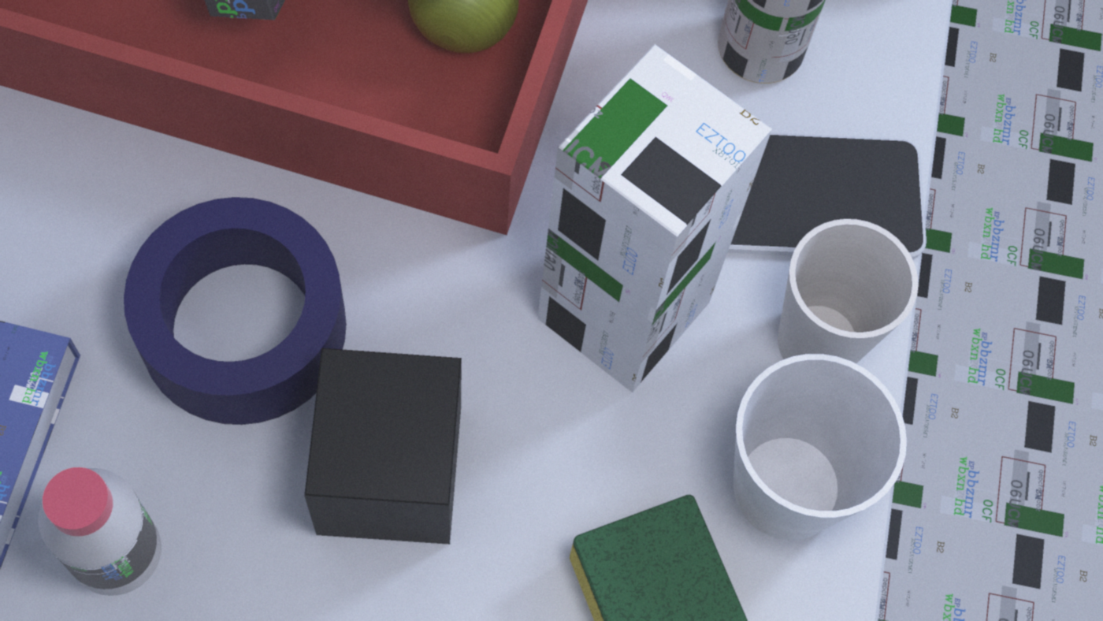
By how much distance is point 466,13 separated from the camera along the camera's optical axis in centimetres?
94.4

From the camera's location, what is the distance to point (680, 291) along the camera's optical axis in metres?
0.84

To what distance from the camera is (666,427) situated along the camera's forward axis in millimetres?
916

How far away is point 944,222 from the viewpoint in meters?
2.00

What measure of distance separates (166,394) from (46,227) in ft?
0.42

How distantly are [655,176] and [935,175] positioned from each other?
4.433 ft

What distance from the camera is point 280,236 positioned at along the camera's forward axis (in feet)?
2.94

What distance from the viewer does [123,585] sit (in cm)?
85.1

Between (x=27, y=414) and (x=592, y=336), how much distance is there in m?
0.30

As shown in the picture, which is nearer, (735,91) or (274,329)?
(274,329)

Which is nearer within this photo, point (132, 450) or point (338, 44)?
point (132, 450)

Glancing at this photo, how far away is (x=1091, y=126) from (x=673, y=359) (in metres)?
1.30

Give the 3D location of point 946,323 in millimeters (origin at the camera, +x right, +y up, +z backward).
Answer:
(459, -15, -1950)

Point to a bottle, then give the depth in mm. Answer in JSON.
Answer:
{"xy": [99, 530], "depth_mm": 792}

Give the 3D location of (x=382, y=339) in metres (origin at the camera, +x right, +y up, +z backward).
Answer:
(-0.093, -0.016, -0.927)

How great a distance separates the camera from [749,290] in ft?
3.11

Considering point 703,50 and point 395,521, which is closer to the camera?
point 395,521

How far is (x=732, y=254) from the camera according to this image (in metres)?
0.96
